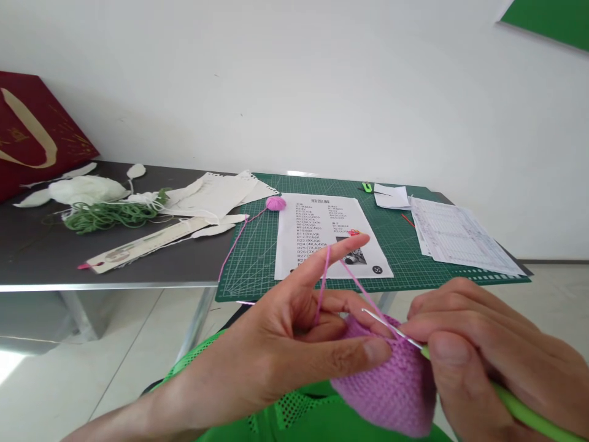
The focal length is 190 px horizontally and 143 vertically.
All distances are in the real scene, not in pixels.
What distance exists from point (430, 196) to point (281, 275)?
56.9 centimetres

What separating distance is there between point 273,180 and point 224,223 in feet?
0.768

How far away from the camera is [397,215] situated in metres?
0.484

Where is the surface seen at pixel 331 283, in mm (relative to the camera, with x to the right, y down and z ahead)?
(61, 136, 316)

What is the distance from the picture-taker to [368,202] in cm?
51.6

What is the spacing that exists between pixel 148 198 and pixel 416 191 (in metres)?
0.693

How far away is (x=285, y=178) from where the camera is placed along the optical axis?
0.572 m

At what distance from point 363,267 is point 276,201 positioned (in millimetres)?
245

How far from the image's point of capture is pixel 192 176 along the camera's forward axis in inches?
20.43

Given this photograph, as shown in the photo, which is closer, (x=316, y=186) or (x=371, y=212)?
(x=371, y=212)

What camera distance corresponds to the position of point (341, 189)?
1.837ft

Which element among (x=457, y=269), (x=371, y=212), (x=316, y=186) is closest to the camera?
(x=457, y=269)

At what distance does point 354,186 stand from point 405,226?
229 millimetres

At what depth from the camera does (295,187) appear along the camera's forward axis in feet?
1.764

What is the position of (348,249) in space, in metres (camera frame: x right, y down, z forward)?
(0.040, 0.028, 0.139)

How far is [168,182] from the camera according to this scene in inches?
19.36

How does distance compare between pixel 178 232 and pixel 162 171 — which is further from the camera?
pixel 162 171

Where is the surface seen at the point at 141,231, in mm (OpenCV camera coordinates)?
(-267, 23, 385)

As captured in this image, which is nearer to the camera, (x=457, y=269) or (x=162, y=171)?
(x=457, y=269)

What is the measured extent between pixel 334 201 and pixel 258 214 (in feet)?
0.666

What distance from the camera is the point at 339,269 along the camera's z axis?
1.127ft

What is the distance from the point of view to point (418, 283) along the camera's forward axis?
1.072 feet

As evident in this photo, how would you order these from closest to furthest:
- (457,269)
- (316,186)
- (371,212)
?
1. (457,269)
2. (371,212)
3. (316,186)
